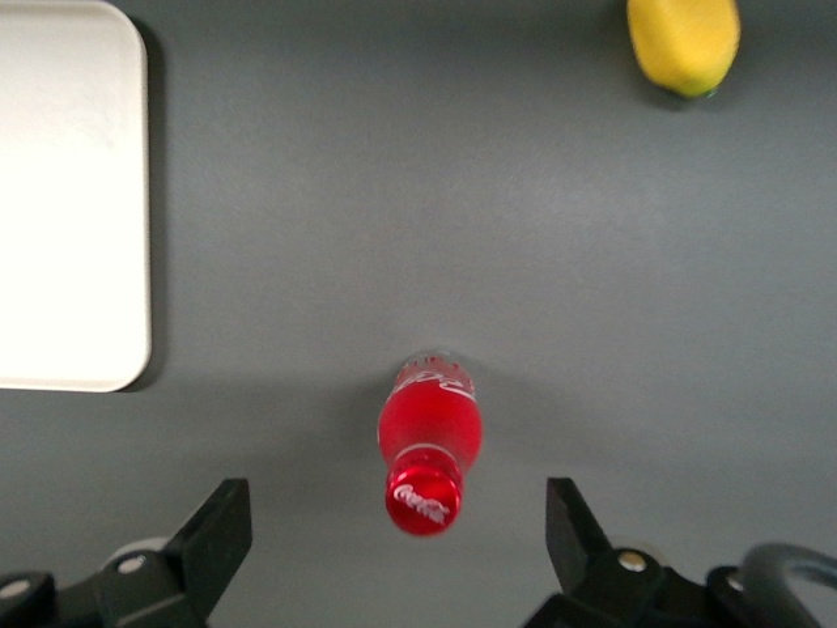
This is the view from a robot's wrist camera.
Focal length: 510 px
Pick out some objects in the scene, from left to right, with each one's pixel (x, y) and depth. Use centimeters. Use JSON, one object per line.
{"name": "white tray", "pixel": [75, 310], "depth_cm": 34.5}
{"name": "red coca-cola bottle", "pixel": [461, 462], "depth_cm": 19.6}
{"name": "yellow lemon", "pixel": [687, 47], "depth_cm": 29.3}

